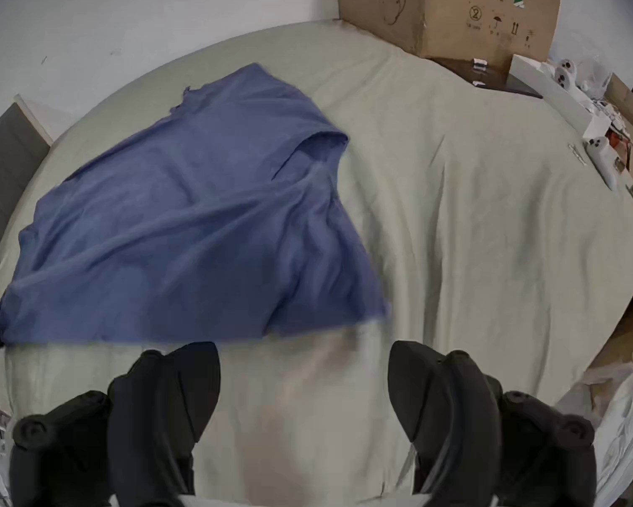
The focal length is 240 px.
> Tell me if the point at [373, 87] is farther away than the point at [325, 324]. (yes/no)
yes
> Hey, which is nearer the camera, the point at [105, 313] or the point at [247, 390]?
point at [247, 390]
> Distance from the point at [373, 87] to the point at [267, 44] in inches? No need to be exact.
17
